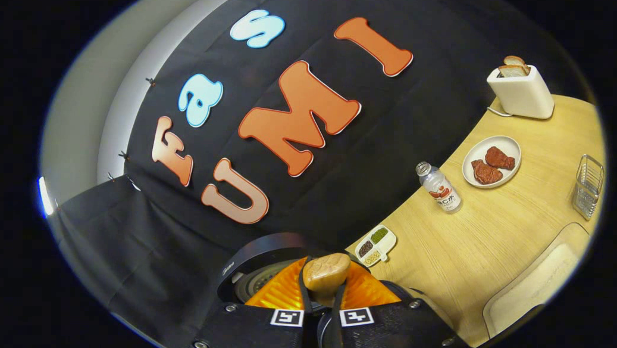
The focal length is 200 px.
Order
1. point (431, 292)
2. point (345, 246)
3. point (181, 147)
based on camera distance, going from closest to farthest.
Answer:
point (431, 292), point (181, 147), point (345, 246)

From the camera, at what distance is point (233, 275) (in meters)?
0.195

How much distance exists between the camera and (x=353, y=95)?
23.62 inches

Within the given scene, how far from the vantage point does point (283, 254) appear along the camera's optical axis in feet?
0.686

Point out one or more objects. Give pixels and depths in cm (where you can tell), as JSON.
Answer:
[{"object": "wire chopstick holder", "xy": [587, 185]}, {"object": "toaster", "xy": [521, 95]}, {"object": "small sectioned dish", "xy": [376, 245], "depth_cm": 62.8}, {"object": "bottle", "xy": [439, 186], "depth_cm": 40.1}, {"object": "white plate", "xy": [508, 145]}]

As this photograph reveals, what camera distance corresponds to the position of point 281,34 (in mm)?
534

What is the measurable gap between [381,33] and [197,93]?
79.3cm

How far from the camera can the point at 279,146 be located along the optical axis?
0.681m

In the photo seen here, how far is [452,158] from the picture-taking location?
0.590m

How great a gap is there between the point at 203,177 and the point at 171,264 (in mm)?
510

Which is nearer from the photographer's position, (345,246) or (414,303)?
(414,303)

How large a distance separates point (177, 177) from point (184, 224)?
31.0 cm

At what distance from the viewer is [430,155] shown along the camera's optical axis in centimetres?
64.0

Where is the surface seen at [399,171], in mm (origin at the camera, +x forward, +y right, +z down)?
(679, 351, -11)

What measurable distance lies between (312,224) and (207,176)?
1.729ft

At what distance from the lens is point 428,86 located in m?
0.551

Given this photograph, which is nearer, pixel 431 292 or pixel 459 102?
pixel 431 292

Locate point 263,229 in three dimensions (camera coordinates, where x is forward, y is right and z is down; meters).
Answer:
(0.864, -0.219, 0.299)
